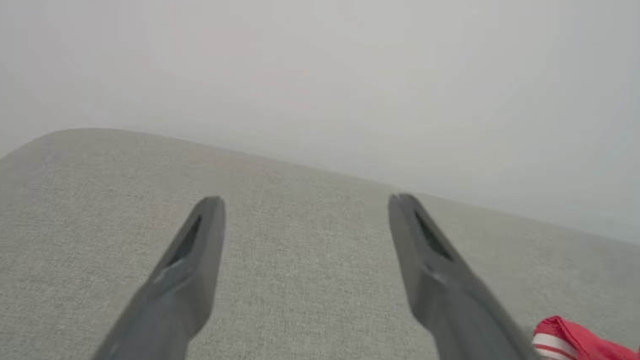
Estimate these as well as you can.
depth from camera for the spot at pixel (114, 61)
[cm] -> 59 cm
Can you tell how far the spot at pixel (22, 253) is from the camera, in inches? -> 12 in
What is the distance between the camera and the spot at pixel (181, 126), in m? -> 0.64 m
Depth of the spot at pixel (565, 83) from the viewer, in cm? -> 58 cm
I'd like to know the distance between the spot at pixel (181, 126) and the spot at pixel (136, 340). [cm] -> 61 cm
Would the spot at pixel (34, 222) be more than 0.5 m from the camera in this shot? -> No
